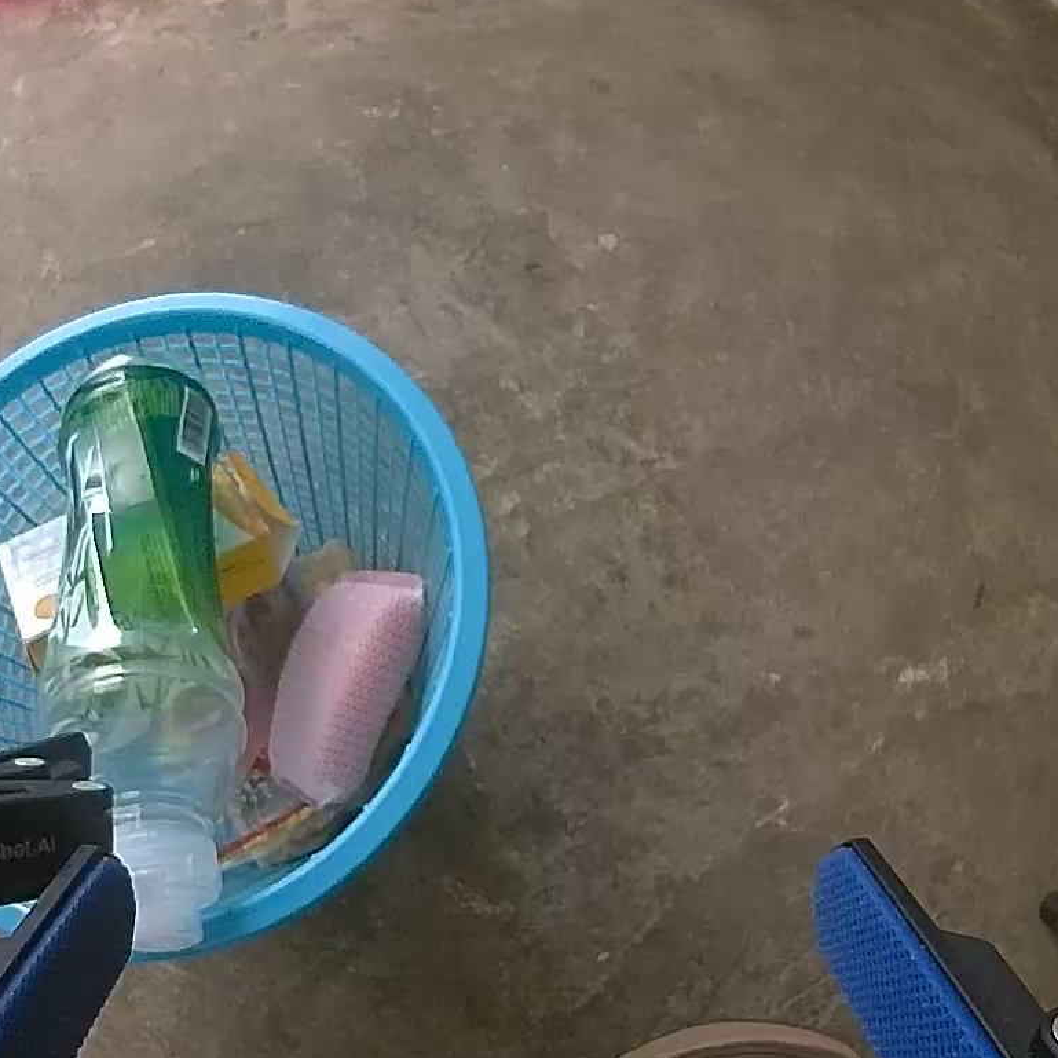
[INFO] the pink sponge-like block grasp width (metres): 0.052
[INFO] camera range to the pink sponge-like block (metres): 0.353
[INFO] the pink sponge-like block length estimate (metres): 0.101
